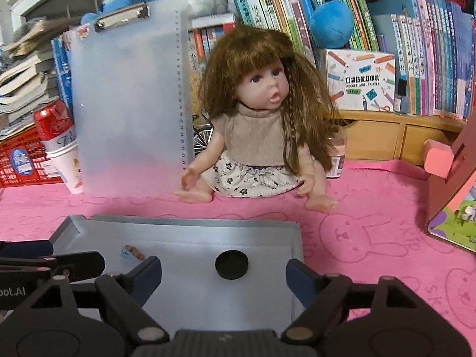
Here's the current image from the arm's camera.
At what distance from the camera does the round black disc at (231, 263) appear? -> 249 millimetres
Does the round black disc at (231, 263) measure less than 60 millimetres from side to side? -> yep
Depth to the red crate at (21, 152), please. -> 459 millimetres
